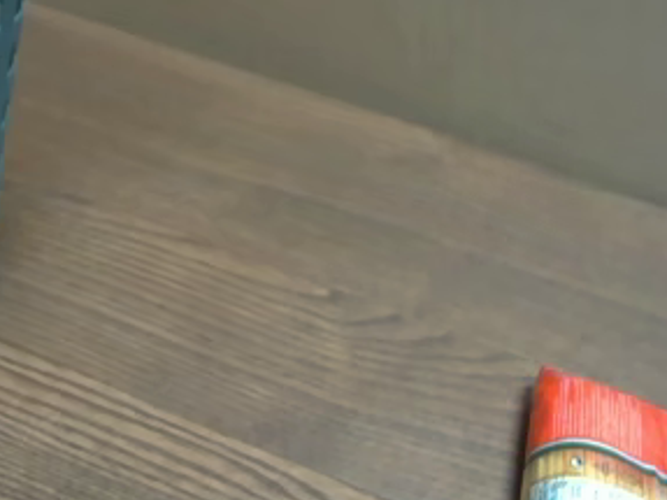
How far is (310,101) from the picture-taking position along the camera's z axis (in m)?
0.618

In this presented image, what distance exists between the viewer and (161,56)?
62.0 cm

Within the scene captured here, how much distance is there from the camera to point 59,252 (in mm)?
384

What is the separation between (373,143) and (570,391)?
0.941ft

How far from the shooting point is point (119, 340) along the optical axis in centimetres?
34.3

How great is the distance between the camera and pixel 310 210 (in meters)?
0.476

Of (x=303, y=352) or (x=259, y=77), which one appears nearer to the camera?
(x=303, y=352)

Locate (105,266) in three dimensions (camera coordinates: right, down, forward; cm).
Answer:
(-11.8, 0.8, 38.4)

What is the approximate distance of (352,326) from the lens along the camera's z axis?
0.392 metres

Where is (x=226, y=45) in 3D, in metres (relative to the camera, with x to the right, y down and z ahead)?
(-0.095, -0.180, 0.657)

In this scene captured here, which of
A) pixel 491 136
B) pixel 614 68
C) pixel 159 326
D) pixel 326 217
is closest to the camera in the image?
pixel 159 326

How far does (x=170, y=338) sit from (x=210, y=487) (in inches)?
3.31

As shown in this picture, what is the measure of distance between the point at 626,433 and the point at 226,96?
1.270 feet

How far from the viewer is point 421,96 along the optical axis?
631 millimetres

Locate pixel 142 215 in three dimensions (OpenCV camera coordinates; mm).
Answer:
(-110, -20, 430)

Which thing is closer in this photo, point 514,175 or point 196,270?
point 196,270

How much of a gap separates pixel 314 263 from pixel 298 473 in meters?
0.147

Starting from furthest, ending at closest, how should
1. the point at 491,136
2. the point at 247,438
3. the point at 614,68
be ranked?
the point at 491,136 > the point at 614,68 > the point at 247,438

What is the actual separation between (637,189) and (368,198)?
0.807 ft

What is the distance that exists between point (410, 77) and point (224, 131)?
0.580 ft

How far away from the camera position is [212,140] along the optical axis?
0.522 metres

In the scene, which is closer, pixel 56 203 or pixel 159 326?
pixel 159 326

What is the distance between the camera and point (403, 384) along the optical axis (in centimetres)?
36.7
